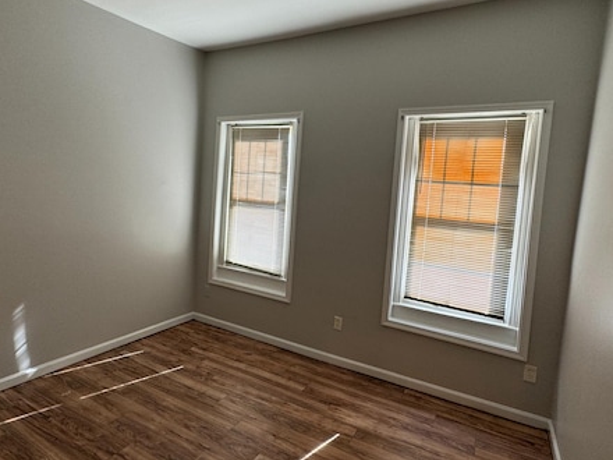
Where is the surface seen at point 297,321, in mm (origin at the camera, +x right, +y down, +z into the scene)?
(-93, 812, 3237)

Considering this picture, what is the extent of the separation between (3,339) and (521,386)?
3.47 meters

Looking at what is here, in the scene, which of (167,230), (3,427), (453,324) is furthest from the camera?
(167,230)

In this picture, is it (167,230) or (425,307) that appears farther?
(167,230)

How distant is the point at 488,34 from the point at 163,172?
282 centimetres

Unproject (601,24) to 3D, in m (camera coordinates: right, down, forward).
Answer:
(1.70, -1.20, 2.13)

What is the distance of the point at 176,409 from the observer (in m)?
2.32

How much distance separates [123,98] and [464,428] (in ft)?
11.5

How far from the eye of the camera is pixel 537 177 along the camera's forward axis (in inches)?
92.1

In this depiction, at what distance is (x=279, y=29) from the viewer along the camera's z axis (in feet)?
9.74

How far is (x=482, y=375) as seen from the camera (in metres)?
2.57

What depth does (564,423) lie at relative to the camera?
2.05m

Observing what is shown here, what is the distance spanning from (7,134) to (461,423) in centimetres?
351

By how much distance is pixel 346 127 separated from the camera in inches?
114

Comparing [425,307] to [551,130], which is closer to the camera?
[551,130]

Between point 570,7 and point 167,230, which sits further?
point 167,230

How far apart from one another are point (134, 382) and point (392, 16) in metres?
3.29

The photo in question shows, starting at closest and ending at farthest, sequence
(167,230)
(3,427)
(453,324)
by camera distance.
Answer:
1. (3,427)
2. (453,324)
3. (167,230)

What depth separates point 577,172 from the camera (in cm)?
225

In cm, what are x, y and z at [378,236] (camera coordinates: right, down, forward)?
(55, 4, 283)

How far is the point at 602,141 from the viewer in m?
1.91

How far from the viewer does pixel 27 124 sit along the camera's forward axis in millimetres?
2303

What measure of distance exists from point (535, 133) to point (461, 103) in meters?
0.50
